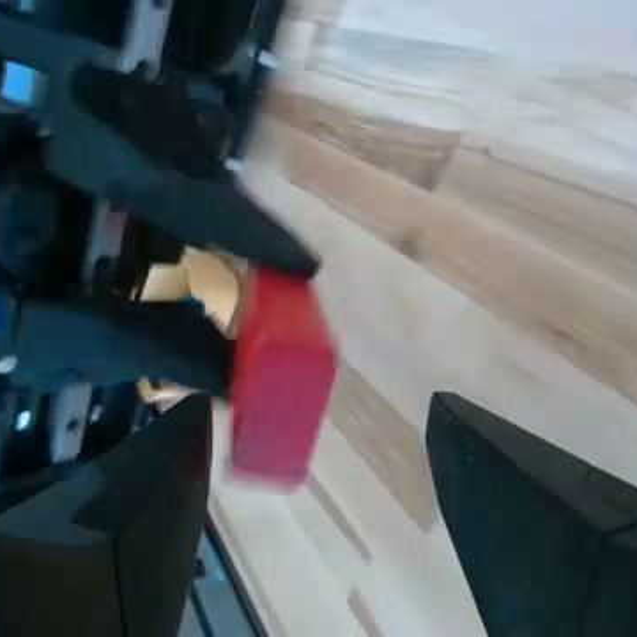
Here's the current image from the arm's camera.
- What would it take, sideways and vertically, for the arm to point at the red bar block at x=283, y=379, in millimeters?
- 8 millimeters left, 11 millimeters up
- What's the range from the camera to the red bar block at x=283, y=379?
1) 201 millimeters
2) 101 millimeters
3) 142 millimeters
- 2)
